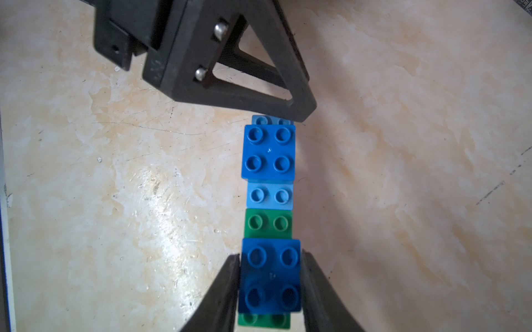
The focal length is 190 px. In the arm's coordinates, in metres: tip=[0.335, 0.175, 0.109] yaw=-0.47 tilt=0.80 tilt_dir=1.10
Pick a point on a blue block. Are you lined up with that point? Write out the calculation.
Blue block: at (270, 264)
Going straight down, the gripper lands at: (269, 269)
Error right in the picture ≈ 0.000 m
Error up in the picture ≈ 0.002 m
Picture right, in the arm's axes = (cos(yaw), sin(yaw)) = (cos(-0.47), sin(-0.47)) = (0.892, -0.453)
Picture up, in the arm's axes = (-sin(yaw), cos(yaw)) = (0.453, 0.892)
Move = error right · picture right + error up · picture up = 0.000 · (0.892, -0.453) + 0.002 · (0.453, 0.892) = (0.001, 0.002) m
Goal = tip + move = (0.335, 0.175) + (0.001, 0.002) = (0.336, 0.177) m
Distance to move = √(0.001² + 0.002²) = 0.002 m
Lined up (within 0.02 m)? 0.002 < 0.02, so yes
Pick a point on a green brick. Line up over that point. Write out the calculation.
Green brick: at (268, 224)
Going straight down, the gripper lands at: (269, 269)
Error right in the picture ≈ 0.000 m
Error up in the picture ≈ 0.020 m
Picture right, in the arm's axes = (cos(yaw), sin(yaw)) = (cos(-0.47), sin(-0.47)) = (0.892, -0.453)
Picture up, in the arm's axes = (-sin(yaw), cos(yaw)) = (0.453, 0.892)
Move = error right · picture right + error up · picture up = 0.000 · (0.892, -0.453) + 0.020 · (0.453, 0.892) = (0.009, 0.018) m
Goal = tip + move = (0.335, 0.175) + (0.009, 0.018) = (0.344, 0.193) m
Distance to move = √(0.009² + 0.018²) = 0.02012 m
Already lined up (within 0.02 m)? 0.02012 ≥ 0.02, so no
